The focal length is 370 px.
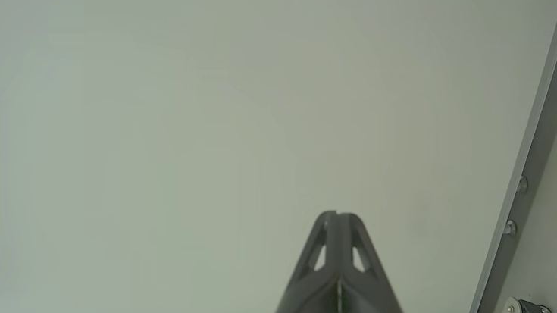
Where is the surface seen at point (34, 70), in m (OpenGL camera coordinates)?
(-0.366, 0.127, -0.615)

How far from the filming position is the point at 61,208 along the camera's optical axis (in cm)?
71.4

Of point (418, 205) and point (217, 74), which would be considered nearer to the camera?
point (217, 74)

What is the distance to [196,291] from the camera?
0.794 m

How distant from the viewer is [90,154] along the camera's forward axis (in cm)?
66.9

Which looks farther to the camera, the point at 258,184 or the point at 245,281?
the point at 245,281

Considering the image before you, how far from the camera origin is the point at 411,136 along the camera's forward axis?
25.01 inches

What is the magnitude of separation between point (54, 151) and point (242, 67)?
349 mm

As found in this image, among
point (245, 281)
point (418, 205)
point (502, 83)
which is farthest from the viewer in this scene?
point (245, 281)

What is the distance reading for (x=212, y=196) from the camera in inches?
27.54

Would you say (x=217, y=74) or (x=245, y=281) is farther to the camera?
(x=245, y=281)

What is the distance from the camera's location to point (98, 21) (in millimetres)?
586

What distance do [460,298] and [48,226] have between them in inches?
34.22

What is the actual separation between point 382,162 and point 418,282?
1.037 ft

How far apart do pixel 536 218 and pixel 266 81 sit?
0.595 meters

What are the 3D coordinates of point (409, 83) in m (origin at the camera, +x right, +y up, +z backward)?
(0.215, 0.119, -0.599)

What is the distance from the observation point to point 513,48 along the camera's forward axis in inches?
22.24

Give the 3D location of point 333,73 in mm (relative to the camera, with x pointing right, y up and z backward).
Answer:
(90, 130, -602)

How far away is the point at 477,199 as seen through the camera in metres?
0.679

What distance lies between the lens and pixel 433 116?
61.9 cm

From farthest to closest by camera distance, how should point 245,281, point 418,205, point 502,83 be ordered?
point 245,281 → point 418,205 → point 502,83

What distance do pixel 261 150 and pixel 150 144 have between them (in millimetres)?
185

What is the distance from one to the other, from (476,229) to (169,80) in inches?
25.06
